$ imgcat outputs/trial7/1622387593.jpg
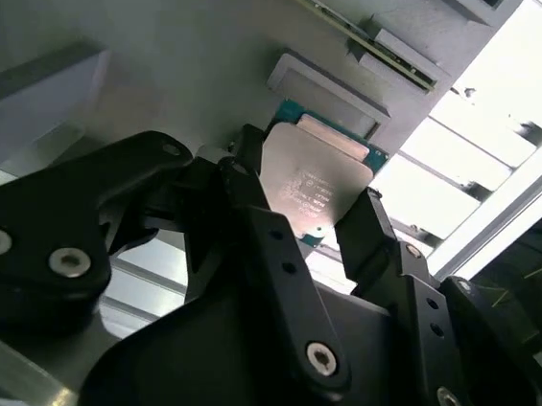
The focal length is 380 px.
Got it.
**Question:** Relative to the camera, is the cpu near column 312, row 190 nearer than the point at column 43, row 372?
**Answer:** no

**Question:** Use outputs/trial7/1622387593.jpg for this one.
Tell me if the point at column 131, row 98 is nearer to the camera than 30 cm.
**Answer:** yes

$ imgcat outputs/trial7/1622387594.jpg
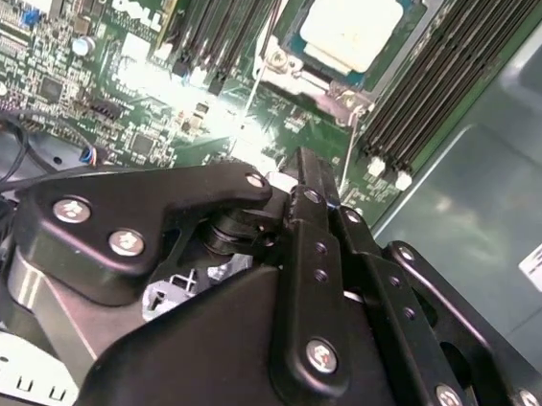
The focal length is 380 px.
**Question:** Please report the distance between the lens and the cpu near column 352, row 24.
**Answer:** 19.3 cm

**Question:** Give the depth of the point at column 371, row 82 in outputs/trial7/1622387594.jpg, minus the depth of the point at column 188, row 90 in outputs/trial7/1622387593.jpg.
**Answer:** 3.5 cm

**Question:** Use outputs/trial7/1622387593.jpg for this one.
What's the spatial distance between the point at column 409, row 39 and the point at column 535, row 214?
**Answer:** 13.1 cm

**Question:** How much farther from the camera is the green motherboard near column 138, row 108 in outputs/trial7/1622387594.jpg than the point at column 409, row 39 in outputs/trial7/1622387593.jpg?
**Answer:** 6.8 cm

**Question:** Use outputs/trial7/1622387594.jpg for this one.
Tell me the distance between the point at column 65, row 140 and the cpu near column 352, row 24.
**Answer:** 18.5 cm

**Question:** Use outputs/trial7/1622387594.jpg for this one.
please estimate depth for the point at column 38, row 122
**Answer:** 23.2 cm

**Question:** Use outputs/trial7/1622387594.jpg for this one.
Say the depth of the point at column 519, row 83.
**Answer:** 19.9 cm

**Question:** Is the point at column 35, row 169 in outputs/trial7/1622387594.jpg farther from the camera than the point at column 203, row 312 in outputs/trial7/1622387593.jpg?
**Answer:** yes

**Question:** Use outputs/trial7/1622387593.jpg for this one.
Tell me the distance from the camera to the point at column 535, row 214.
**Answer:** 21.2 cm

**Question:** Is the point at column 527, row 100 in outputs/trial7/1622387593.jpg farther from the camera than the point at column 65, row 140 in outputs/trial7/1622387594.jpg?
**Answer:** no

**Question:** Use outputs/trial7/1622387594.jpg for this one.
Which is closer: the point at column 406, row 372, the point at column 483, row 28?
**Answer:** the point at column 406, row 372

